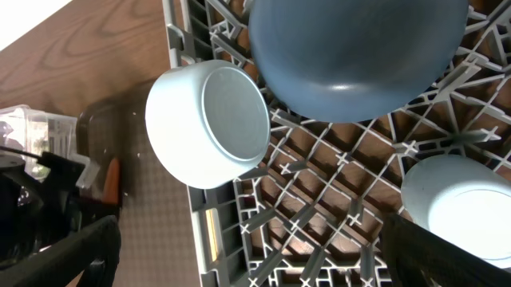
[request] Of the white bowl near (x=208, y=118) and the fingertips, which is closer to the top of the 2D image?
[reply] the white bowl near (x=208, y=118)
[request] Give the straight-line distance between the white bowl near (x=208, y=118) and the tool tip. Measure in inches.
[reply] 4.3 in
